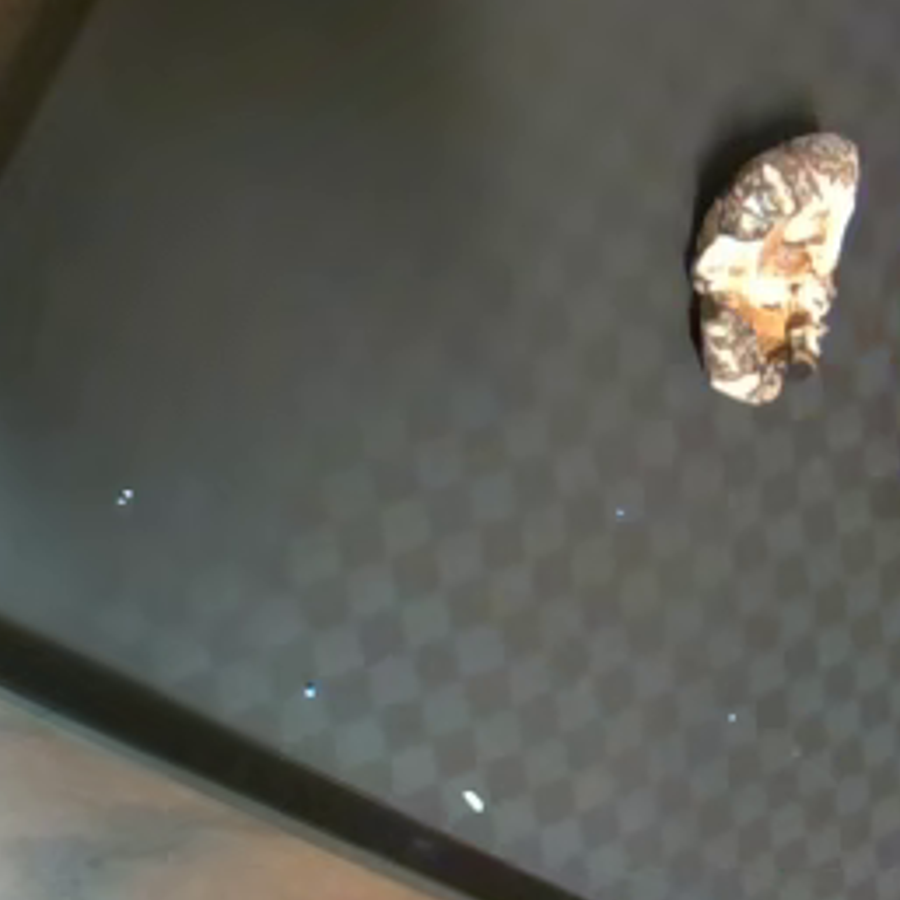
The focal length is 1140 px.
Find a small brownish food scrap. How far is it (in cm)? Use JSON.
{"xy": [765, 253], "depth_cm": 27.9}
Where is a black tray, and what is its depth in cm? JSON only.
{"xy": [285, 474], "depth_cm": 27.0}
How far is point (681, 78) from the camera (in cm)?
28.3
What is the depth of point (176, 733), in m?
0.275
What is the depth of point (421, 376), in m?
0.276
